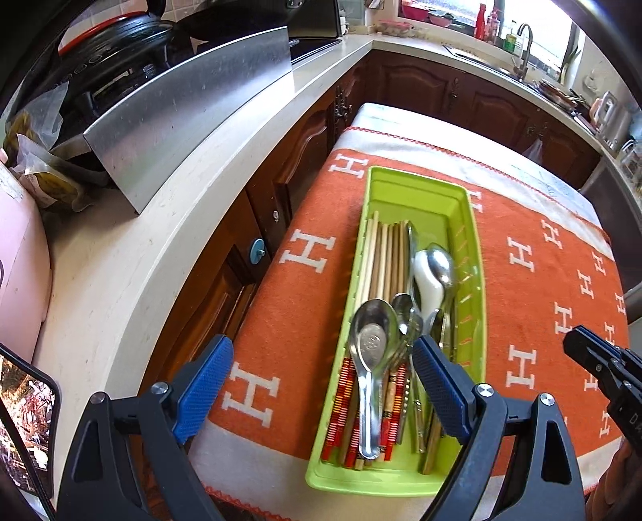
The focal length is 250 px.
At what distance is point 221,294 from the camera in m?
0.283

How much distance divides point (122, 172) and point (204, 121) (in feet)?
0.343

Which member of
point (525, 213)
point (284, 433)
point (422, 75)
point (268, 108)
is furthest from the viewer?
point (422, 75)

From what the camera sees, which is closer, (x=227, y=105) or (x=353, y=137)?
(x=227, y=105)

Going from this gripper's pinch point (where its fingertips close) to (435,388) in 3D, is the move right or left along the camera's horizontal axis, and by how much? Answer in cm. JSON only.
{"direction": "right", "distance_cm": 4.6}

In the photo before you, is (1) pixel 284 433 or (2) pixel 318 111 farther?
(2) pixel 318 111

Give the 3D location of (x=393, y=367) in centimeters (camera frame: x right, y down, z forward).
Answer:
(6.1, 7.8, 18.6)

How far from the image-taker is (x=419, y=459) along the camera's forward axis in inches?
5.97

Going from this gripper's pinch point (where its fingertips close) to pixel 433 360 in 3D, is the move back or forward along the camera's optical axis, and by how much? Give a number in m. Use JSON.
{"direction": "back", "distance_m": 0.041}

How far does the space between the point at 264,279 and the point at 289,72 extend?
34.2 centimetres

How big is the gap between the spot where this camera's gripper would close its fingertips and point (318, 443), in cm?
7.5

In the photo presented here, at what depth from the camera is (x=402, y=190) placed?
0.261m

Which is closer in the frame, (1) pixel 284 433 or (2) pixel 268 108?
(1) pixel 284 433

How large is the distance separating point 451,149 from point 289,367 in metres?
0.418

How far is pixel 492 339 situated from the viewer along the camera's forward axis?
19.9 centimetres

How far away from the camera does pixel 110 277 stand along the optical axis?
0.441 feet

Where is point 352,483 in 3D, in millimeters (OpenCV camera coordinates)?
(23, 150, 127)

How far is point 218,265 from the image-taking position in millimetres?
253

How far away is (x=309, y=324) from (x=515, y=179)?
431 millimetres

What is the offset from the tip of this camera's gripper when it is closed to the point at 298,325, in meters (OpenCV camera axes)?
(-0.018, 0.012, 0.084)

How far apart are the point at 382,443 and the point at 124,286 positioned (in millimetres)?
225

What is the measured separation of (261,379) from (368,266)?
0.142 m

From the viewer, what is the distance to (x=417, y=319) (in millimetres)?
186

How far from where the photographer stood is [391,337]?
0.184 metres

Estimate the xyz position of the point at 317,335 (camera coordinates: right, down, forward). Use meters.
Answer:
(-0.002, 0.055, 0.210)

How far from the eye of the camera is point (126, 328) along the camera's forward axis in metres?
0.117

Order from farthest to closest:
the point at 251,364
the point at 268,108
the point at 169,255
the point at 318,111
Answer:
the point at 318,111, the point at 268,108, the point at 251,364, the point at 169,255
